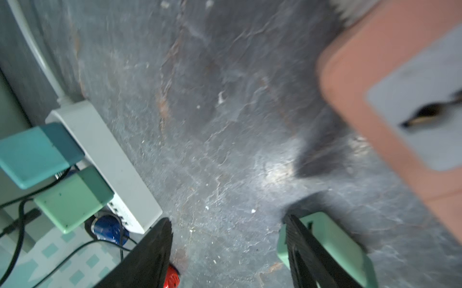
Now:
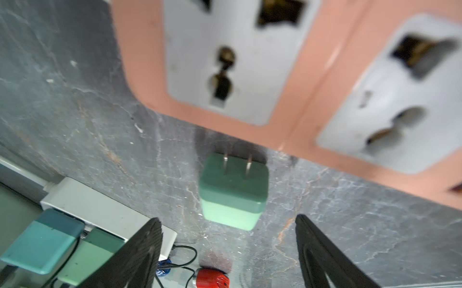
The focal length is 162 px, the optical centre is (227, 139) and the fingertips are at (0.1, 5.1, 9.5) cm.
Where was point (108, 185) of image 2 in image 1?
[129, 132]
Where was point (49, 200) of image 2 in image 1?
[62, 114]
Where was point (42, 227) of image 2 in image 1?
[44, 138]
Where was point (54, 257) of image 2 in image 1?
[41, 175]
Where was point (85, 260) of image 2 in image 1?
[70, 195]
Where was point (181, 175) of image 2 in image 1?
[223, 162]
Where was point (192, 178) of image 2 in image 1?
[232, 171]
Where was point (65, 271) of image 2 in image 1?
[45, 196]
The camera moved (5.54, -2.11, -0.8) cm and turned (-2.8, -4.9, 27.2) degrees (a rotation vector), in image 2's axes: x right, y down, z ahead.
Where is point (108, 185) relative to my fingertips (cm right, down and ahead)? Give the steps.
Match in image 1: (129, 132)
Lens distortion: small
Without the rotation = (129, 132) rotated by (2.8, 4.9, -27.2) degrees = (152, 165)
Disparity in x = 152 - 108 = 44 px
Pixels from centre = 152 - 227 = -75 px
Depth = (focal length · move right - pixels from centre · move ahead) / disparity = (162 · 5.54 - (-75) · (-0.8)) / 44 = (897.48 - 60) / 44 = 837.48 / 44 = 19.0 cm
Right of the camera ≈ -13.9 cm
Down from the camera ≈ 5.1 cm
From the fingertips = (right, down, depth) - fingertips = (-13.9, 5.1, 19.0) - (0.1, 5.1, 9.5) = (-14.0, 0.0, 9.5) cm
Between the fingers? no
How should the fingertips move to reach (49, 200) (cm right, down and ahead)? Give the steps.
Match in image 1: (62, 114)
Lens distortion: small
Without the rotation = (62, 114) rotated by (2.8, 4.9, -27.2) degrees = (92, 178)
Disparity in x = 92 - 49 = 43 px
Pixels from centre = 92 - 227 = -135 px
Depth = (focal length · move right - pixels from centre · move ahead) / disparity = (162 · 5.54 - (-135) · (-0.8)) / 43 = (897.48 - 108) / 43 = 789.48 / 43 = 18.4 cm
Right of the camera ≈ -20.3 cm
Down from the camera ≈ 6.4 cm
From the fingertips = (right, down, depth) - fingertips = (-20.3, 6.4, 18.4) - (0.1, 5.1, 9.5) = (-20.4, 1.3, 8.9) cm
Between the fingers? no
